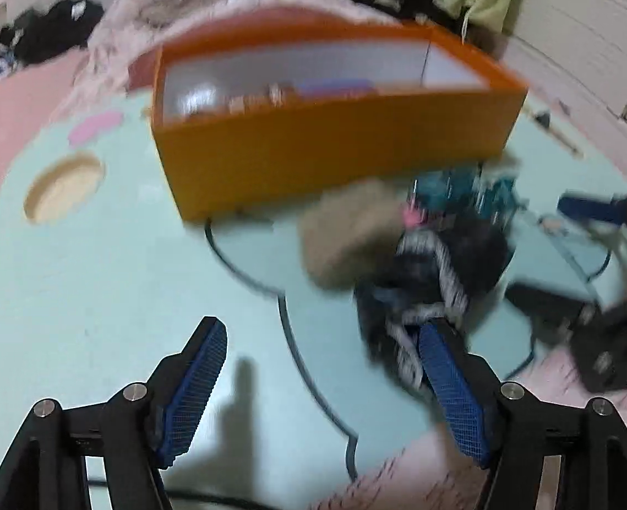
(1) distance camera point (x=103, y=243)
Measure in centimeters. Just the number.
Solution: 19.0
(2) Along the viewing direction, how far away is point (x=270, y=493), in centimeters? Just the number.
Solution: 11.7
(3) Along the viewing direction, how far away is point (x=518, y=264), in centimeters? Just the number.
Solution: 19.2
(4) Between point (x=173, y=54) and point (x=214, y=493), which is further from where the shot was taken?
Solution: point (x=173, y=54)
